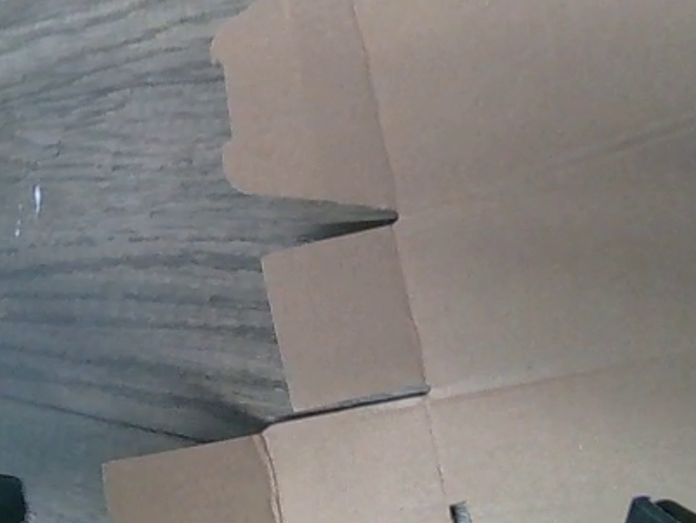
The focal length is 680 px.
> Which is closer: the paper box located at (580,228), the spot at (131,270)?
A: the spot at (131,270)
B: the paper box located at (580,228)
B
> Compare the depth of the spot at (542,480) and the spot at (174,165); which is closer to the camera?
A: the spot at (174,165)
B: the spot at (542,480)
B
> How much farther than the spot at (603,119) is the spot at (181,185) from the camera?
A: 38 millimetres
B: 24 millimetres
C: 60 millimetres
C
> How far is the spot at (174,165) away from the paper box located at (580,228)?
A: 139 millimetres
B: 50 millimetres
C: 70 millimetres
D: 99 millimetres
A
> Length of the straight line joining the spot at (210,275) and the spot at (131,270)?
A: 57 millimetres
B: 37 millimetres
C: 16 millimetres
D: 24 millimetres
B
